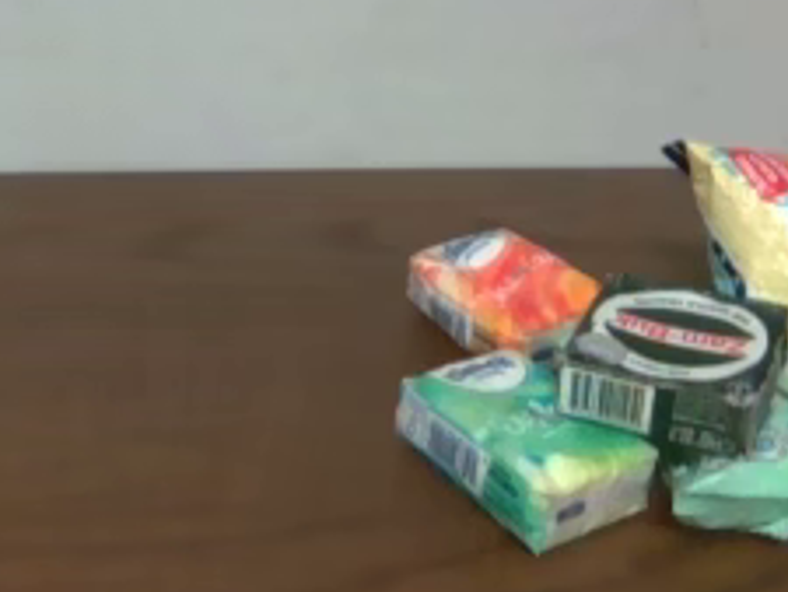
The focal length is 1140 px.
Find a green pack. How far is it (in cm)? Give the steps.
Pixel: (551, 471)
Endpoints: (442, 368), (614, 518)
Apparent size = sqrt((614 - 442)^2 + (518 - 368)^2) = 228 px
Physical size ≈ 7.6 cm
Depth = focal length * physical size / apparent size = 1140 * 7.6 / 228 = 38.0 cm
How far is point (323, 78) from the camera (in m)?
0.585
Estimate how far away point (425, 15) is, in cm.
57.0
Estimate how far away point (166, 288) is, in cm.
50.7
